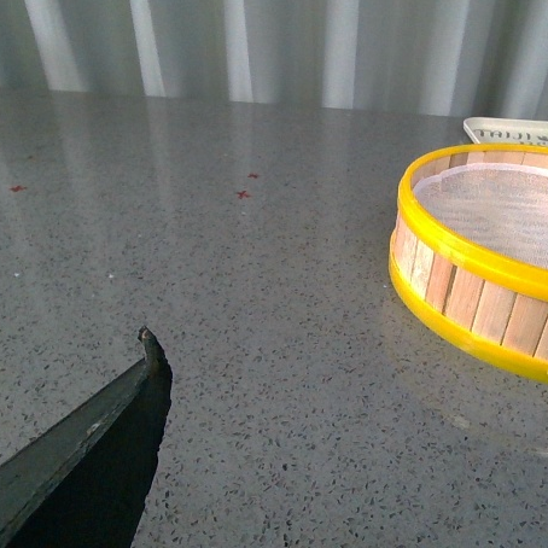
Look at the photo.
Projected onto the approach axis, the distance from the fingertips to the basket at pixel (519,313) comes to 12.8 centimeters.
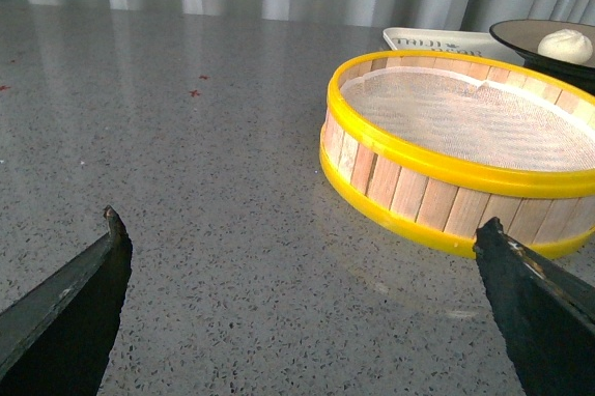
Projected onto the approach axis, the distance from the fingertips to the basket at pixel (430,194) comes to 12.9 centimeters.
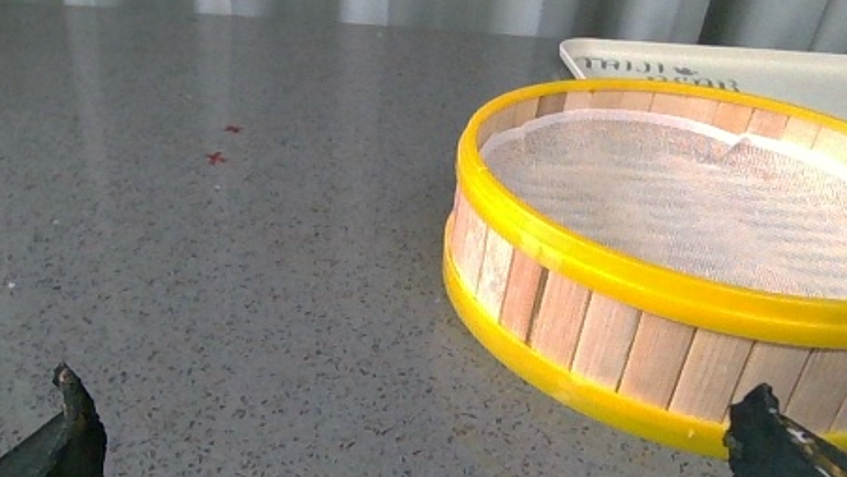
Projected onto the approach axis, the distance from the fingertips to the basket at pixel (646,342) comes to 12.8 centimeters.
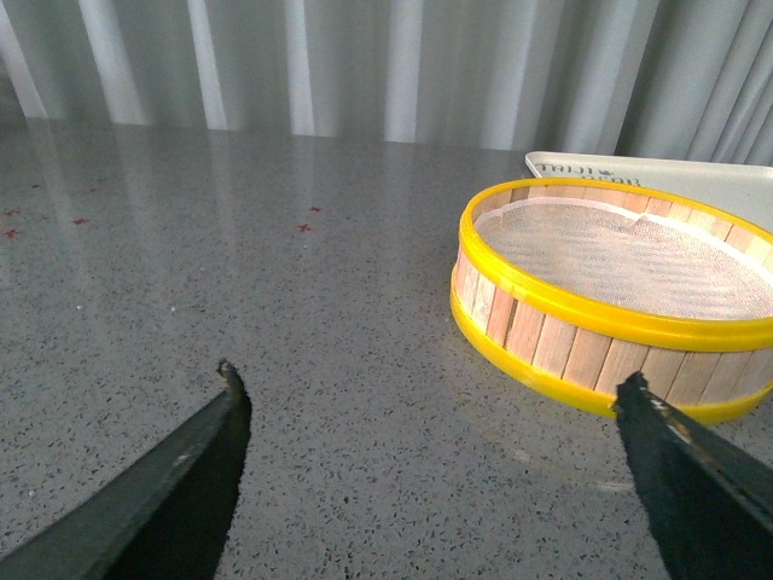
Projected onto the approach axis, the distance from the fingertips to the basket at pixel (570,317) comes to 13.1 centimeters.
